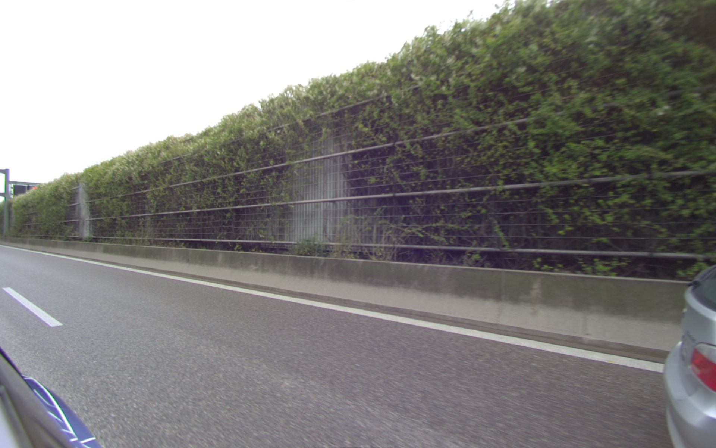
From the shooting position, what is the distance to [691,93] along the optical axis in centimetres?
444

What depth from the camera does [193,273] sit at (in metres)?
11.3

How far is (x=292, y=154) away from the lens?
965 cm

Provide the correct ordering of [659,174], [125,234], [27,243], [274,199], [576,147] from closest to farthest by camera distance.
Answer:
1. [659,174]
2. [576,147]
3. [274,199]
4. [125,234]
5. [27,243]

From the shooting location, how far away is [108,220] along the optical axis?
740 inches

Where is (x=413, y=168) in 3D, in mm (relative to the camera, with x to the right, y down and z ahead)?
(1171, -1025, 7219)

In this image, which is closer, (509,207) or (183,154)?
(509,207)

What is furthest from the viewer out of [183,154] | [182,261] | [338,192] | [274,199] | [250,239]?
[183,154]

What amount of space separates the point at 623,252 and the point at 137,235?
1767 cm

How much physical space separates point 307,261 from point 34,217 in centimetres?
3792

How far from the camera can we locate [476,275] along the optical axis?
5670mm

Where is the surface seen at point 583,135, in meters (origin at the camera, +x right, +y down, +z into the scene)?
(3.29, -1.21, 5.30)

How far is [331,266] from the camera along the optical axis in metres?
7.66

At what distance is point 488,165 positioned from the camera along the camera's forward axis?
6.27 metres

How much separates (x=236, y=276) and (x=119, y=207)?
11.7 meters

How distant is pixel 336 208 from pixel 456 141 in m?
3.44

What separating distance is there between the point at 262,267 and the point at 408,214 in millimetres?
3930

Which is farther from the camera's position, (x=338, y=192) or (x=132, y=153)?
(x=132, y=153)

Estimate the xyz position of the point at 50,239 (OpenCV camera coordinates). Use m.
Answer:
(-21.60, 1.19, 26.59)

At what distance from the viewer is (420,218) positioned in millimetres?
7100

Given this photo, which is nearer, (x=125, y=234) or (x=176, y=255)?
(x=176, y=255)

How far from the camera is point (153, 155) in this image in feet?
50.9

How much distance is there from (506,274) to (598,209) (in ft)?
5.00
